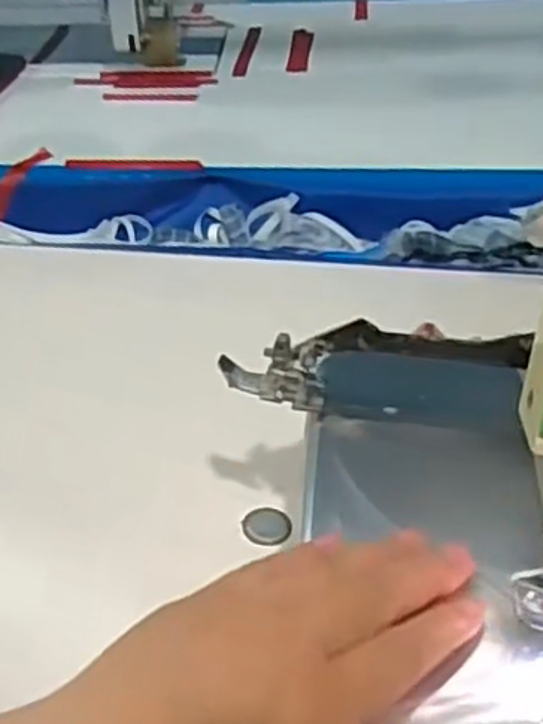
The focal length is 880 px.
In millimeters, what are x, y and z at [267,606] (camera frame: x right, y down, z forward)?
(-2, 78, 278)

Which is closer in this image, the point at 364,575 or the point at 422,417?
the point at 364,575

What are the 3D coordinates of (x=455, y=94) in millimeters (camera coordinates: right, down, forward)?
(207, -306, 1068)

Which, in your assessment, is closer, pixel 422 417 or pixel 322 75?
pixel 422 417

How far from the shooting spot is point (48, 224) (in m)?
0.93

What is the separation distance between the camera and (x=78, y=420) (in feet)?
2.71

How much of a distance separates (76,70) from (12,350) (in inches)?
18.53

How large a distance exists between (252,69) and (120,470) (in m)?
0.55

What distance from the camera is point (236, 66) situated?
111.3 centimetres

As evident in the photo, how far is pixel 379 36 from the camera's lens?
1.20 m

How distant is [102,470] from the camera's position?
83.8 centimetres

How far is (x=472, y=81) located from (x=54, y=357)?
0.61m

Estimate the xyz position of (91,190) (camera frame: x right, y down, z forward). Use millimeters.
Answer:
(-191, -180, 922)

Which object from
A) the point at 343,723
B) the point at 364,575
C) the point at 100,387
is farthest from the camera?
the point at 100,387

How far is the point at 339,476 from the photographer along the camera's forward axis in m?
0.37

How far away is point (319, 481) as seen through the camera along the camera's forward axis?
364mm

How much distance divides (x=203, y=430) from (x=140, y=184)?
269 millimetres

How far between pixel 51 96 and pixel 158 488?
52.0 centimetres

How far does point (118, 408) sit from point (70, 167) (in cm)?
27.1

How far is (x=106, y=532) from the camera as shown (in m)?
0.84

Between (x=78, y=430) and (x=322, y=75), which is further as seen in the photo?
(x=322, y=75)

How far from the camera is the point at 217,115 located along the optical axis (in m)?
1.04

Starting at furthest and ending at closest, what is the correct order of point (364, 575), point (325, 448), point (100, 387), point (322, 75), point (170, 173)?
1. point (322, 75)
2. point (170, 173)
3. point (100, 387)
4. point (325, 448)
5. point (364, 575)
